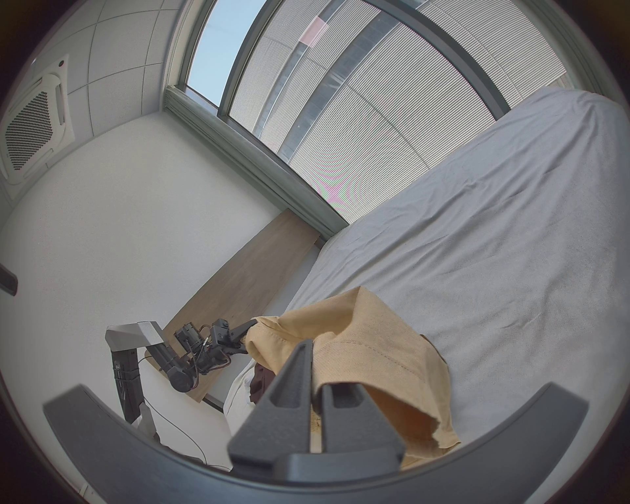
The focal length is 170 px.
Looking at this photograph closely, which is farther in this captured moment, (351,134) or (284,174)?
(284,174)

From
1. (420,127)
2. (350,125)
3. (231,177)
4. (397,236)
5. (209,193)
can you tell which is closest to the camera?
(397,236)

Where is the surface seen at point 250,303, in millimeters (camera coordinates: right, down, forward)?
(-402, 318, 1002)

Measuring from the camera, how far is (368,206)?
1.31 m

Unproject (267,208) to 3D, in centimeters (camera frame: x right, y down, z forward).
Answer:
(-42.6, -40.1, 149.1)

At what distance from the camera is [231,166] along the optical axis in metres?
1.44

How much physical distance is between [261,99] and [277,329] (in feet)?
5.50

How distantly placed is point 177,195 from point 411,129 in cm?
171.7

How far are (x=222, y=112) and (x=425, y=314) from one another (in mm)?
2090

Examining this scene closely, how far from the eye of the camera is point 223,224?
1189mm

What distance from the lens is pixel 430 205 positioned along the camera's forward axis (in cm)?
56.6

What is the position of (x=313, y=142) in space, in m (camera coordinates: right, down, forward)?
(-0.005, -0.851, 1.178)

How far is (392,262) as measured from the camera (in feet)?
1.71

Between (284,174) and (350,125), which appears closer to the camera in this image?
(350,125)

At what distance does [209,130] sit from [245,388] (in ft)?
6.34

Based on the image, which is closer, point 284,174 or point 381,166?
point 381,166

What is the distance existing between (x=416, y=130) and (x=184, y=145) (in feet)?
6.50

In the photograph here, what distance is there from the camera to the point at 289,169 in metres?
1.39

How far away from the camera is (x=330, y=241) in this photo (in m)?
1.41

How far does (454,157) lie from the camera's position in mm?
629

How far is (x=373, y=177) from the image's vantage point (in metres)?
1.16

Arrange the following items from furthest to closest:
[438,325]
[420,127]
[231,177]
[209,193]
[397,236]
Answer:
1. [231,177]
2. [209,193]
3. [420,127]
4. [397,236]
5. [438,325]

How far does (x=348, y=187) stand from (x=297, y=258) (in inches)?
27.35
